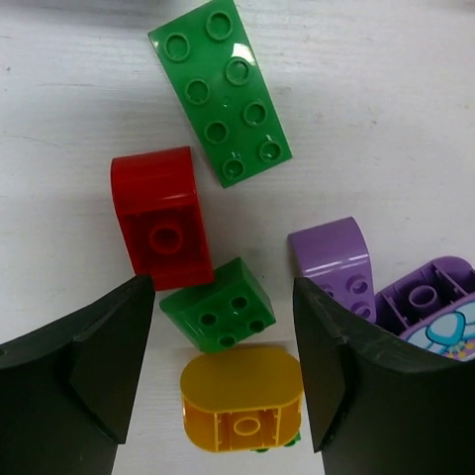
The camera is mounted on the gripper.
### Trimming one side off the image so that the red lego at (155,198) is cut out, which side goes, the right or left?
left

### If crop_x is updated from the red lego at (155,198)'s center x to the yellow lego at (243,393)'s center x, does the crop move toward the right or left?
right

